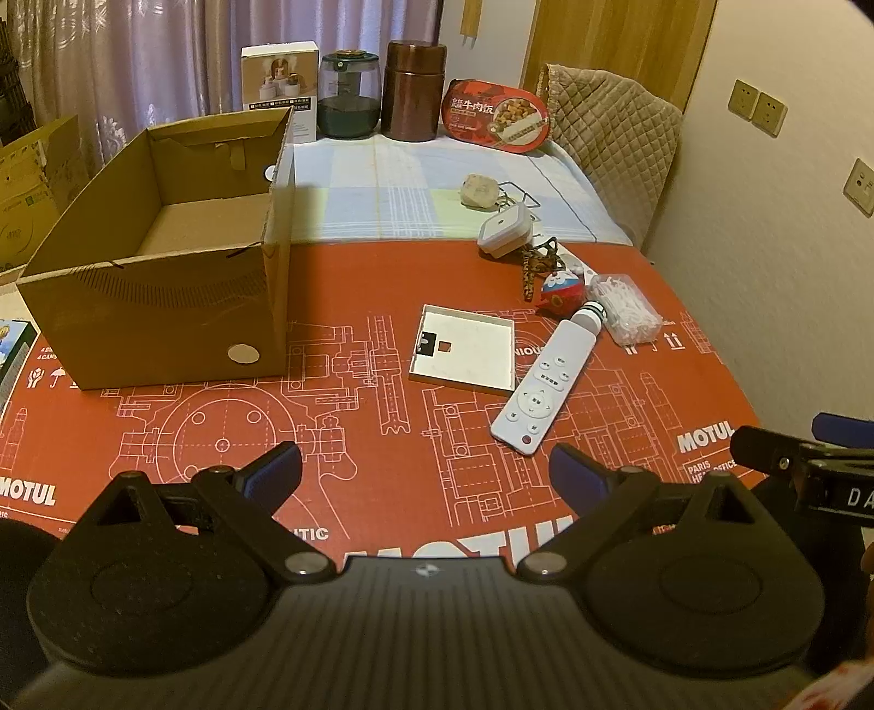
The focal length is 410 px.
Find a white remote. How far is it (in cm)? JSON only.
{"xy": [540, 385], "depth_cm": 32.8}
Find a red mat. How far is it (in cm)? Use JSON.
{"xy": [382, 447], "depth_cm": 29.0}
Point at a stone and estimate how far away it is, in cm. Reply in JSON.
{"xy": [481, 190], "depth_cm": 52.7}
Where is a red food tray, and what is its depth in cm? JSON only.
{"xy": [494, 114], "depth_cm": 68.0}
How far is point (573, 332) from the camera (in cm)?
36.6
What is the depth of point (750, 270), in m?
0.730
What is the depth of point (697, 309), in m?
0.917
